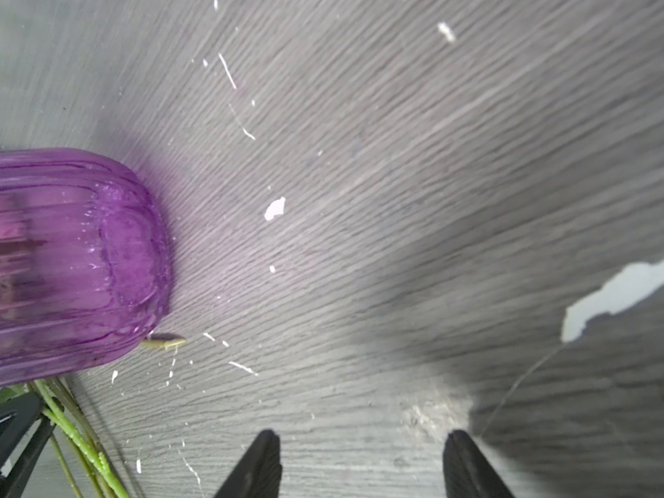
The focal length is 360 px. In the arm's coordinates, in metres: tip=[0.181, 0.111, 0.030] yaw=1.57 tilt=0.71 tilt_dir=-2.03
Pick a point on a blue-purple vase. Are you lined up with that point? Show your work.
Blue-purple vase: pixel (0, 273)
Going straight down, the gripper lands at: (408, 400)
Offset right in the image ≈ -0.156 m
Offset up in the image ≈ 0.028 m
Image right, in the arm's axes = (cos(yaw), sin(yaw)) = (cos(1.57), sin(1.57)) = (0.001, 1.000)
Image up, in the arm's axes = (-sin(yaw), cos(yaw)) = (-1.000, 0.001)
Move = offset right × image right + offset up × image up = -0.156 × (0.001, 1.000) + 0.028 × (-1.000, 0.001) = (-0.028, -0.156) m
New position = tip + move = (0.181, 0.111) + (-0.028, -0.156) = (0.153, -0.045) m
Distance to move = √((-0.028)² + (-0.156)²) = 0.158 m
Lined up (within 0.02 m)? 0.158 ≥ 0.02, so no
